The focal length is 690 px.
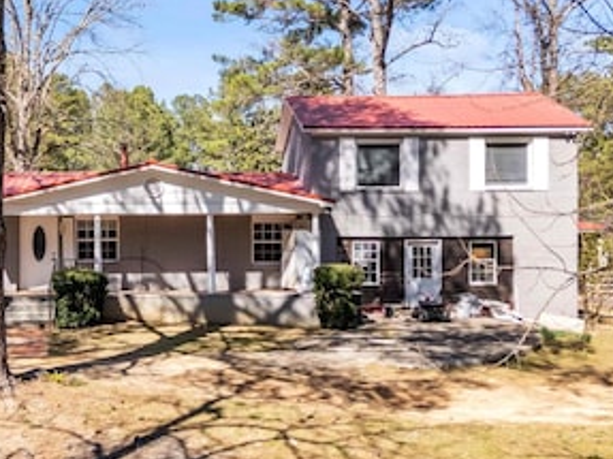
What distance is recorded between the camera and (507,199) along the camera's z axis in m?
19.2

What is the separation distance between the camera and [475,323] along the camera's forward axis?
17688mm

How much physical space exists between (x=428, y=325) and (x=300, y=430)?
370 inches

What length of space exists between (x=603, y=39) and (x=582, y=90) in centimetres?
1704

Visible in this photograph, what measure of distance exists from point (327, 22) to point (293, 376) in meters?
21.3

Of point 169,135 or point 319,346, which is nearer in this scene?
point 319,346

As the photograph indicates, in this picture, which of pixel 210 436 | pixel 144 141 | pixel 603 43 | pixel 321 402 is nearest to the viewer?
pixel 603 43

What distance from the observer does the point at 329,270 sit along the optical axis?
16.4 m

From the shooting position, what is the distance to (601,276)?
6003 mm

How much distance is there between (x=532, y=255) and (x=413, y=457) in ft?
42.5

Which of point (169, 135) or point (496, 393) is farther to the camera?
point (169, 135)

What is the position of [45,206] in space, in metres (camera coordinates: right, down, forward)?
(-6.38, -0.58, 16.13)

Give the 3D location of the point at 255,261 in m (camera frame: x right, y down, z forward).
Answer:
(-1.52, 0.92, 19.49)

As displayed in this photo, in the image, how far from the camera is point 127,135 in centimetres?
4201

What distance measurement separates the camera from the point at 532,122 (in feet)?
62.5

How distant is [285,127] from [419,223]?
6310 mm

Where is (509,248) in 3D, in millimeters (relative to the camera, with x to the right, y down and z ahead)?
(5412, 533, 19396)

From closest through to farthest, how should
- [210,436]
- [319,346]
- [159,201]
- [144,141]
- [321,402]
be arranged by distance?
1. [210,436]
2. [321,402]
3. [319,346]
4. [159,201]
5. [144,141]

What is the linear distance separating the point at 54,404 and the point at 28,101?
18.9 meters

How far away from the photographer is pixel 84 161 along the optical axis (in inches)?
1724

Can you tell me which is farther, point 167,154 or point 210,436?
point 167,154

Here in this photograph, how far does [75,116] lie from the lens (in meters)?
36.5

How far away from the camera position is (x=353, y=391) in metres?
10.3
